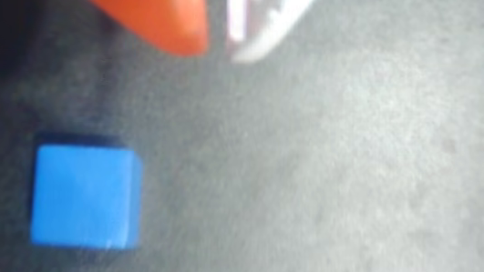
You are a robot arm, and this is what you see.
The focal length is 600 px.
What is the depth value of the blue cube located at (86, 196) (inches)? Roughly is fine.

Somewhere near 8 in.

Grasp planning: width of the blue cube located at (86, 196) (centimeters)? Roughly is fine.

Roughly 4 cm.

